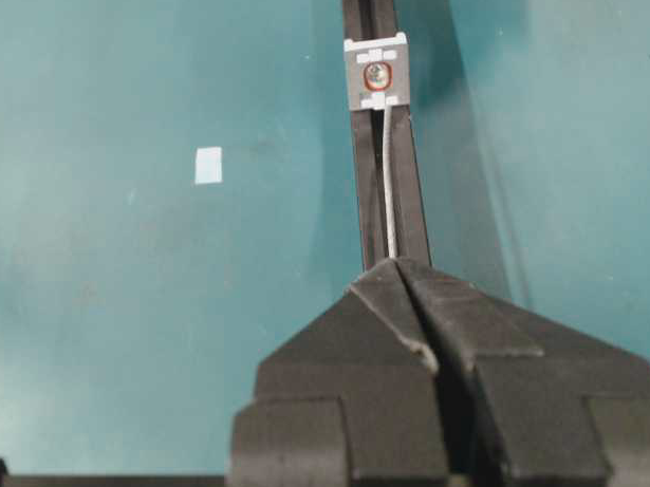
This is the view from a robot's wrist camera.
### What's the depth to the spot at (91, 81)? Measure in cm.
30.9 centimetres

### Can you estimate how far the spot at (91, 81) is from the spot at (19, 347)? Measure in cm.
12.8 centimetres

### The spot at (19, 347) vs the spot at (141, 112), which is nearer the lens?
the spot at (19, 347)

### How far is the spot at (248, 117) beyond the spot at (631, 455) as seen from the camera? Measure in cm.
21.6 centimetres

